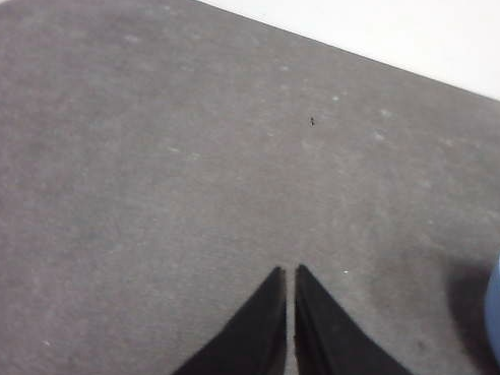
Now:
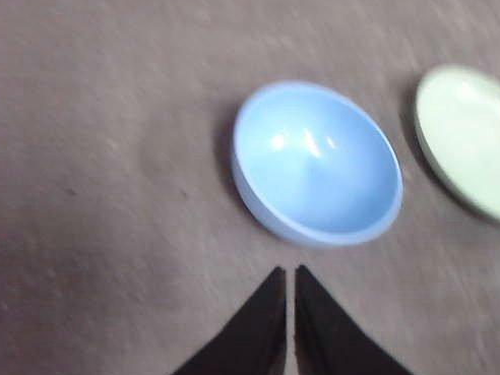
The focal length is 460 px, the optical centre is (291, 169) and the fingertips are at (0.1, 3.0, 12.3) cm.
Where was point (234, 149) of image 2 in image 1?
[497, 288]
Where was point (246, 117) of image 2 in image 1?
out of view
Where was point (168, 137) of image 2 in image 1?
[400, 279]
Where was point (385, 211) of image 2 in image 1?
out of view
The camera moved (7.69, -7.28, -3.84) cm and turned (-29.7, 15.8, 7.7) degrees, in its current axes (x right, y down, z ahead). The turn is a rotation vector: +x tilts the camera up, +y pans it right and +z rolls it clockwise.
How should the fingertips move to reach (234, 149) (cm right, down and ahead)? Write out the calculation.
Match in image 1: (497, 288)
Lens distortion: small
Corrected for the turn = (497, 288) rotated by (29.7, -15.8, -7.7) degrees = (355, 24)
Parallax in y = 24 - 149 = -125 px
Pixels from centre = 24 - 169 = -145 px
Depth = (focal length × move down - pixels from centre × move ahead) / parallax = (460 × (-7.28) - (-145) × (-3.84)) / (-125) = (-3348.8 - 556.8) / (-125) = -3905.6 / (-125) = 31.2 cm
Right of the camera = (x - centre x) × depth / focal length = (234 - 291) × 31.2 / 460 = -3.9 cm
Down from the camera = (y - centre y) × depth / focal length = (149 - 169) × 31.2 / 460 = -1.4 cm
From the fingertips = (right, down, depth) - fingertips = (-3.9, -1.4, 31.2) - (0.1, 3.0, 12.3) = (-4.0, -4.4, 18.9) cm
If I closed now, would that point be between the fingertips? no
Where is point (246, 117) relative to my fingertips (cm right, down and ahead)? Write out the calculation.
Match in image 1: out of view, so can't triangulate
Depth by eye ≈ 33.0 cm
Right of the camera = (x - centre x) × depth / focal length = (246 - 291) × 33.0 / 460 = -3.2 cm
Down from the camera = (y - centre y) × depth / focal length = (117 - 169) × 33.0 / 460 = -3.7 cm
From the fingertips = (right, down, depth) - fingertips = (-3.2, -3.7, 33.0) - (0.1, 3.0, 12.3) = (-3.3, -6.7, 20.7) cm
If I closed now, would that point be between the fingertips? no
